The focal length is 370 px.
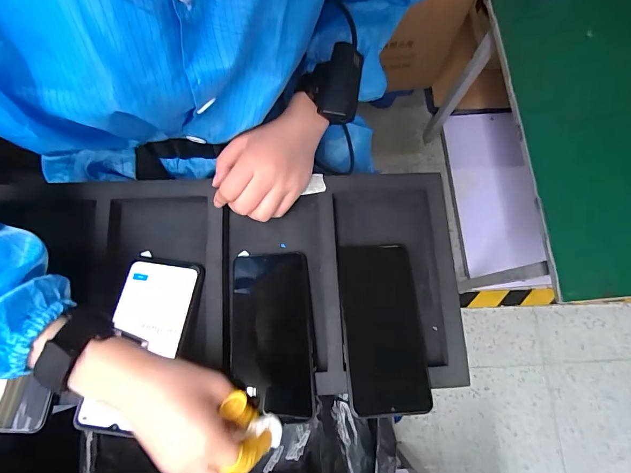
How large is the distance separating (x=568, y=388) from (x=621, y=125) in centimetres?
69.0

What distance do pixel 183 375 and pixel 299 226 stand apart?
19.4 cm

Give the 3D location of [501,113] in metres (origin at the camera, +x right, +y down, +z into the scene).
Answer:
(0.524, -0.347, 1.040)

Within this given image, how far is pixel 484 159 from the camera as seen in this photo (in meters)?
1.05

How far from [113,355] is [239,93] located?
0.24 meters

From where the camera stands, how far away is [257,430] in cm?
30.1

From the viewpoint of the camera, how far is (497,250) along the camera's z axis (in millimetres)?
981

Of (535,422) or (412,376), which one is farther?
(535,422)

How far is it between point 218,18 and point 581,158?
2.720 ft

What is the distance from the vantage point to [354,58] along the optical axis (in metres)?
0.35

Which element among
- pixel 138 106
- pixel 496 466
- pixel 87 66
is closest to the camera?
pixel 87 66

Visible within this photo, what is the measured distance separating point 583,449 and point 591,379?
178mm

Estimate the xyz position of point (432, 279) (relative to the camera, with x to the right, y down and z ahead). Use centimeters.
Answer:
(12.5, 4.6, 39.5)

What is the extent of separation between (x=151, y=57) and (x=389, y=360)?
31.7cm

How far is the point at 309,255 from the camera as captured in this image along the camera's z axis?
39.7cm

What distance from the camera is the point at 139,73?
0.795ft

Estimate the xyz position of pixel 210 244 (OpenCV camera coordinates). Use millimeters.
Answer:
(-108, 8, 379)

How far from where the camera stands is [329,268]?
37.5 cm

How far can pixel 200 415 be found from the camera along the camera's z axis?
0.26 metres

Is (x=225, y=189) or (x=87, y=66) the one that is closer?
(x=87, y=66)

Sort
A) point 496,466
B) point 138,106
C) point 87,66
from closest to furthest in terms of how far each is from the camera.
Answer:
point 87,66, point 138,106, point 496,466

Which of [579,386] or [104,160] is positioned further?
[579,386]

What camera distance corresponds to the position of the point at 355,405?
335mm
